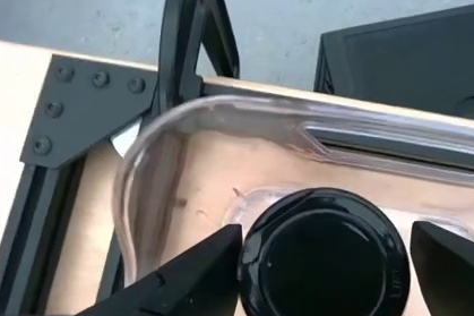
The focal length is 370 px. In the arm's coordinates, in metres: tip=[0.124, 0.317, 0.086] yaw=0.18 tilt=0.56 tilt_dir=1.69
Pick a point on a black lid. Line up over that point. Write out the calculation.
Black lid: pixel (324, 274)
Spot straight below the gripper: (324, 234)
Gap right in the image ≈ -0.003 m
Gap up in the image ≈ -0.011 m
Image right, in the arm's axes = (cos(yaw), sin(yaw)) = (cos(0.18), sin(0.18)) = (0.984, 0.179)
Image up, in the arm's axes = (-sin(yaw), cos(yaw)) = (-0.179, 0.984)
Move = gap right · image right + gap up · image up = -0.003 · (0.984, 0.179) + (-0.011) · (-0.179, 0.984) = (-0.001, -0.011) m
New position = tip + move = (0.124, 0.317) + (-0.001, -0.011) = (0.123, 0.306) m
Length of the move = √((-0.001)² + (-0.011)²) = 0.011 m
Lined up before the move (within 0.02 m)? 0.011 < 0.02, so yes
